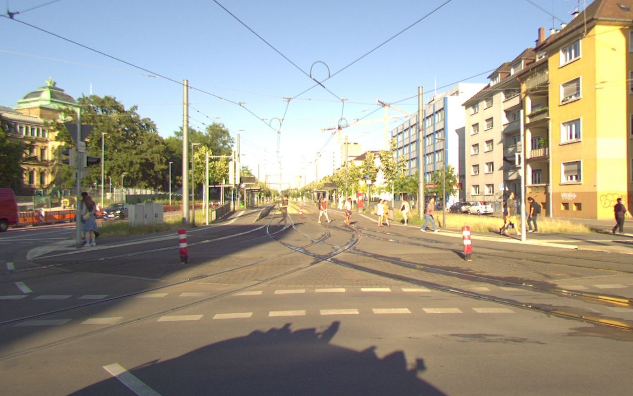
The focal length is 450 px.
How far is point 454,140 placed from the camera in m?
70.9

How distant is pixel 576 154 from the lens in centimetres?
3526

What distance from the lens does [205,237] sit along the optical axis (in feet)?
63.4

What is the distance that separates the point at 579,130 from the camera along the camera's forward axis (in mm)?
42316

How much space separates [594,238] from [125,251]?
1722 cm

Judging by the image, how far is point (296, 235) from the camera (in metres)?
20.3

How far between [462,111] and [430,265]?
6586cm

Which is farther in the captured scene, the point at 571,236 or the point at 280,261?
the point at 571,236

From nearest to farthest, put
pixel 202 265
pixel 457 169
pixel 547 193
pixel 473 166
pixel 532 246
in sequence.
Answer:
pixel 202 265, pixel 532 246, pixel 547 193, pixel 473 166, pixel 457 169

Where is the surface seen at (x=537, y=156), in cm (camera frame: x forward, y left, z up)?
(4111, -2100, 385)

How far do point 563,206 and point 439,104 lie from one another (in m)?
39.6

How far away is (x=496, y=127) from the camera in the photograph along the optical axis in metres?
53.9

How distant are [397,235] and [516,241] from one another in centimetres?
544

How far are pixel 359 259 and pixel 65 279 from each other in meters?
6.65

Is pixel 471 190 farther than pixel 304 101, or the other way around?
pixel 471 190

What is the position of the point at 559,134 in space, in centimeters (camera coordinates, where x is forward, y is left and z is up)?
(3736, -2112, 530)

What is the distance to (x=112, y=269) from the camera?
34.8ft

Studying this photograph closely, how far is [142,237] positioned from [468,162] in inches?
2048

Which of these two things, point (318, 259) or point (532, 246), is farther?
point (532, 246)

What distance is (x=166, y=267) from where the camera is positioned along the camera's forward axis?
424 inches

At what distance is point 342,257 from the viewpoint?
12.0 m

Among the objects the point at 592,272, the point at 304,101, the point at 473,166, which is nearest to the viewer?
the point at 592,272

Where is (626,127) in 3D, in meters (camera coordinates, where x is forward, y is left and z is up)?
(32.94, -23.96, 5.29)
